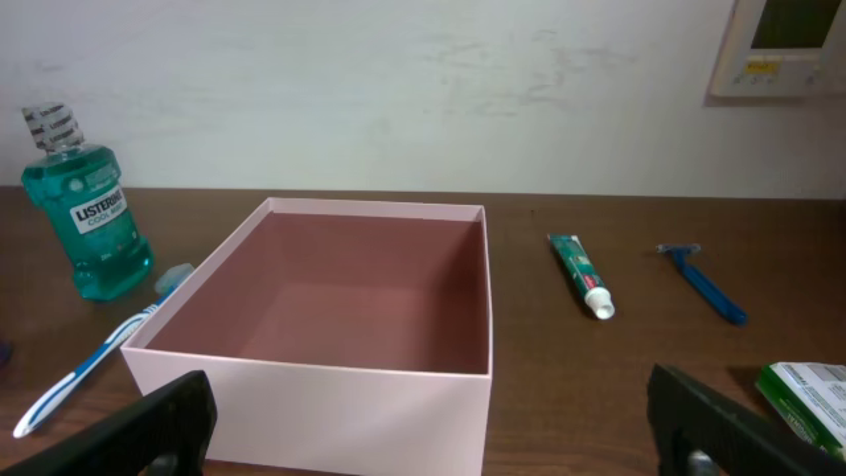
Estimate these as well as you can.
Exchanging the mouthwash with the toothpaste tube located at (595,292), does the toothpaste tube travel toward the image's right or left side?
left
Reading the objects left to right like words in a sentence, does the mouthwash come after or before the toothpaste tube?
before
If the picture loses rows of pixels from its top, does the mouthwash outlast the toothpaste tube?
no
Reading the image from its top edge downward, does the mouthwash come after the toothpaste tube?
no
